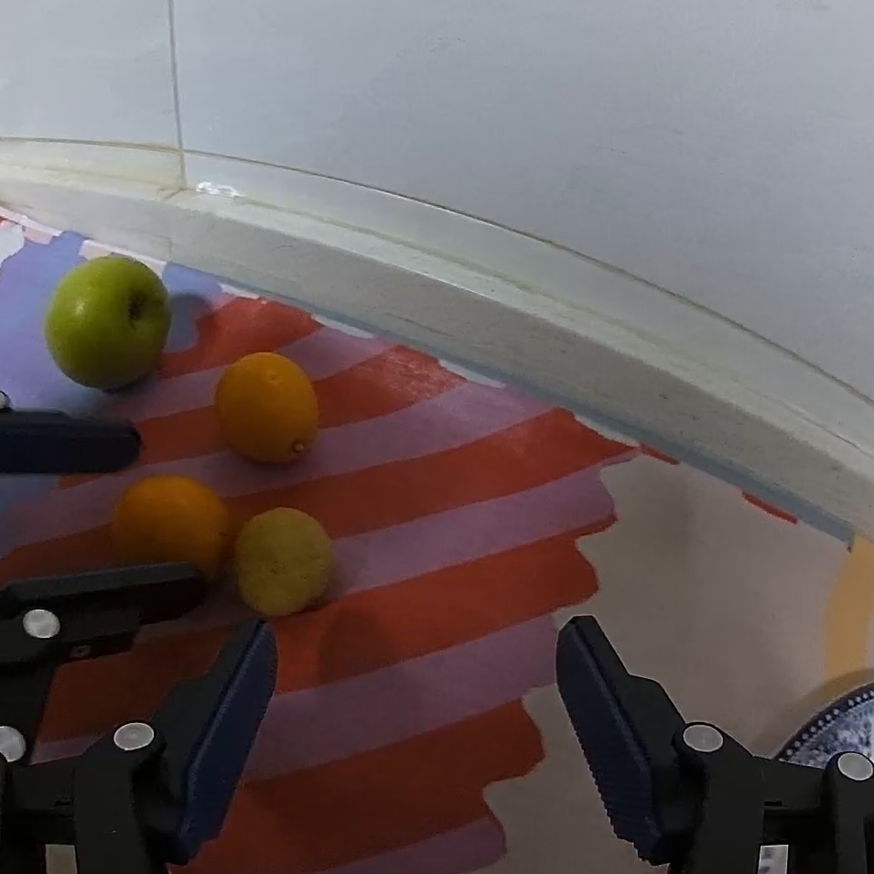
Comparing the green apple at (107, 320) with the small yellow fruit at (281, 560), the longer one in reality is the green apple.
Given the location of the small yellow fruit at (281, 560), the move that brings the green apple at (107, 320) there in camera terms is 0.069 m to the right, 0.072 m down and 0.028 m back.
